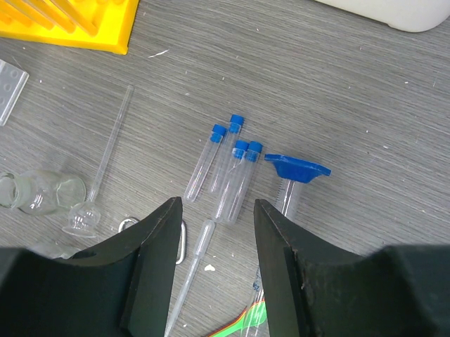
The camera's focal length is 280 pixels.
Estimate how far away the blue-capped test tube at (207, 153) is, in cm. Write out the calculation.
Actual span ≈ 8.5 cm
Opposite edges: (186, 201), (220, 126)
Apparent span = √((220 - 186)² + (201 - 126)²) = 82 px
Depth = focal length × actual span / apparent span = 280 × 8.5 / 82 = 29.0 cm
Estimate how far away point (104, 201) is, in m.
0.308
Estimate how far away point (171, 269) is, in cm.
12.0
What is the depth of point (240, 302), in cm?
26.7
